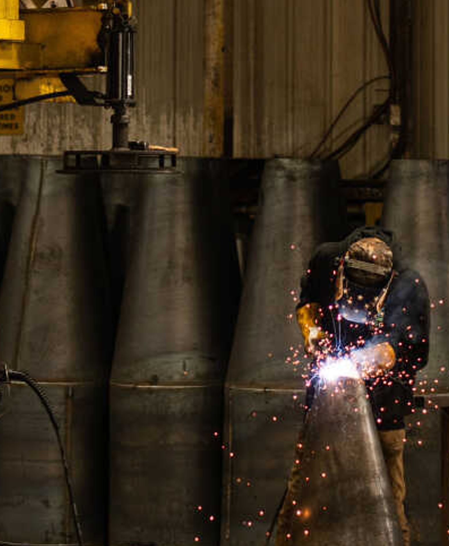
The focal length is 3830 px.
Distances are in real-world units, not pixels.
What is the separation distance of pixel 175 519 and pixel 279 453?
98cm

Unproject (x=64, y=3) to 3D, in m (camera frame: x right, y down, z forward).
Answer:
(-0.67, -1.13, 16.02)

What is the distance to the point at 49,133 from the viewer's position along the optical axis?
984 inches

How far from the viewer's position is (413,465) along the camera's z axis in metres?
19.6

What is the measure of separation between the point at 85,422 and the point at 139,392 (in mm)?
511

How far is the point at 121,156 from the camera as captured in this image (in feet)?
47.5

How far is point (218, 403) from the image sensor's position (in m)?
20.8

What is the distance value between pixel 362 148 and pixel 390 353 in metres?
8.54

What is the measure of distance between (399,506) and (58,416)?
585cm

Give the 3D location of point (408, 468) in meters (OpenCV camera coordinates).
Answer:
(0.94, 1.00, 19.64)

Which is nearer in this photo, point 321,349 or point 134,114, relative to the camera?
point 321,349

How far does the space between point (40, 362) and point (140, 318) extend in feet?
2.04

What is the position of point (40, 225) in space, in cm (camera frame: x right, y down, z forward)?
(-101, -26, 2115)

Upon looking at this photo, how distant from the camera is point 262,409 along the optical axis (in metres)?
20.0

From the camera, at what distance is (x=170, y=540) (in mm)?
20639

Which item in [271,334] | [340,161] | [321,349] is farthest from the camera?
[340,161]

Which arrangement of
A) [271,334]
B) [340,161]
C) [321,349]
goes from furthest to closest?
[340,161]
[271,334]
[321,349]

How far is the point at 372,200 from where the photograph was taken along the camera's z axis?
23667 mm

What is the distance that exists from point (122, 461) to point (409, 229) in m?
2.07

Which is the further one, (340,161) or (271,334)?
(340,161)

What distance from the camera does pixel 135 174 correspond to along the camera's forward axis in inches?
695

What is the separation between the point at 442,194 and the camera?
66.5 feet

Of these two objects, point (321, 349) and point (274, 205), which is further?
point (274, 205)
